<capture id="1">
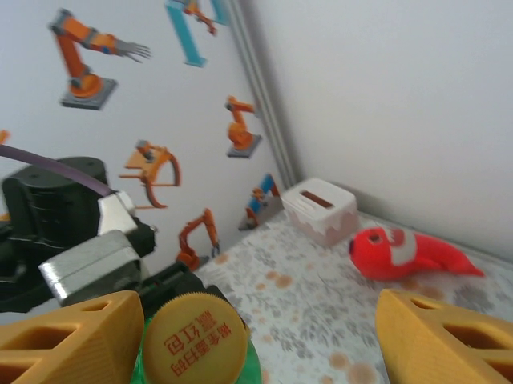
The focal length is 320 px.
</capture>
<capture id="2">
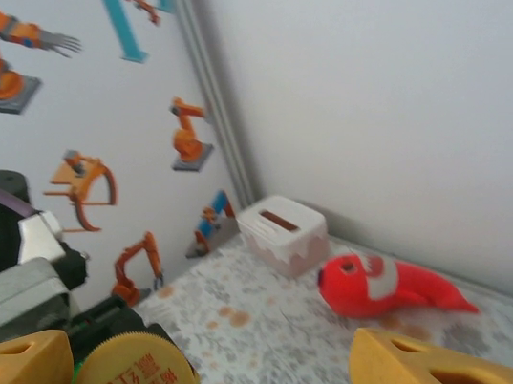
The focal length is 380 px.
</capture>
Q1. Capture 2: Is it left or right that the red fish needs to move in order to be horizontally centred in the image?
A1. left

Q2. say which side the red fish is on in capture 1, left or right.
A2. right

